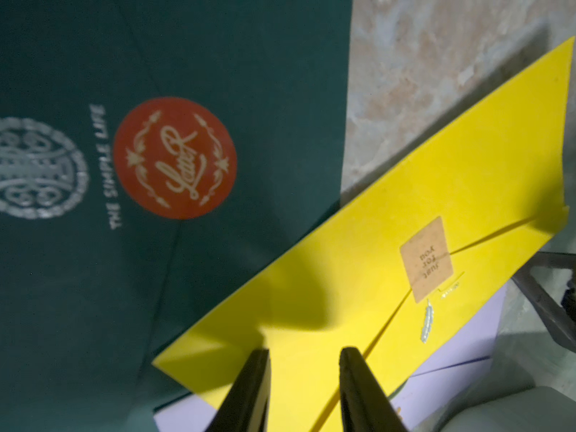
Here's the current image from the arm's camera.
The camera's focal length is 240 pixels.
(1) What's the depth of the spot at pixel column 515, row 48 in this frame? Roughly is fine.
Solution: 108 mm
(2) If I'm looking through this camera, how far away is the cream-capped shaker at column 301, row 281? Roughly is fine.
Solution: no cream-capped shaker visible
(3) the depth at the spot at pixel column 379, row 64? Roughly is fine.
Solution: 86 mm
(4) Any dark green envelope in view? (yes/no)
Solution: yes
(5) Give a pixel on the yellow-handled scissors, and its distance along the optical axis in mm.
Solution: not in this picture
